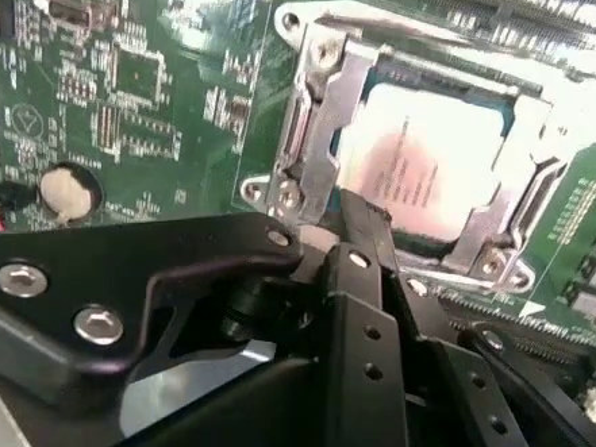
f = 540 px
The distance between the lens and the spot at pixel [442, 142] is 15.7 cm.
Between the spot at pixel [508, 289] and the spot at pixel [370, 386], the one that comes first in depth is the spot at pixel [370, 386].
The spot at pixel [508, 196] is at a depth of 16.1 cm.
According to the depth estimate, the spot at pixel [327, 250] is 13.2 cm from the camera.
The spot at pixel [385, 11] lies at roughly 15.1 cm from the camera.
